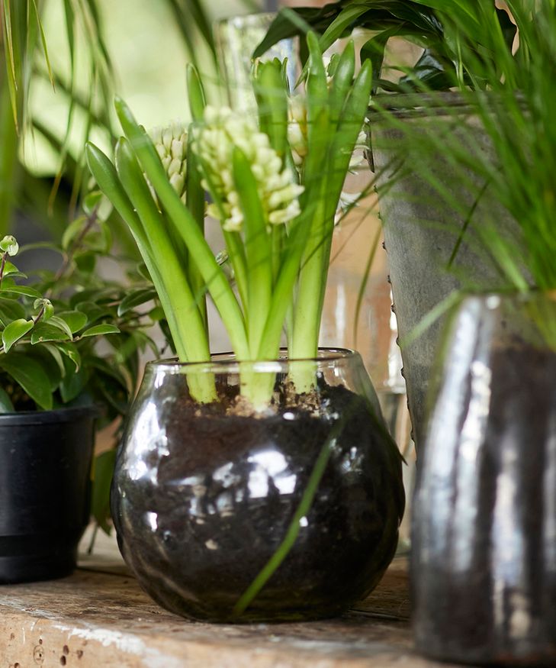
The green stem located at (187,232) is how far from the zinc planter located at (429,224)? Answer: The straight-line distance between the zinc planter located at (429,224) and the green stem located at (187,232) is 0.134 metres.
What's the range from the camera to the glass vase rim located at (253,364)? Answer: The depth of the glass vase rim located at (253,364) is 0.772 metres.
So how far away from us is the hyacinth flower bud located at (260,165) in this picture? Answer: The camera sees the hyacinth flower bud located at (260,165) at a depth of 0.728 metres.
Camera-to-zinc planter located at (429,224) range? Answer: From where the picture was taken, the zinc planter located at (429,224) is about 0.748 metres away.
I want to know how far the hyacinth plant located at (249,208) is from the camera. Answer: The range from the camera to the hyacinth plant located at (249,208) is 0.729 metres.
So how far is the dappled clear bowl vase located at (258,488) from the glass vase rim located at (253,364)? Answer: Measured in 3D, the distance from the dappled clear bowl vase located at (258,488) to the glass vase rim located at (253,364) is 0.069 metres.
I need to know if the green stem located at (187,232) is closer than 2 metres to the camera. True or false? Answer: true
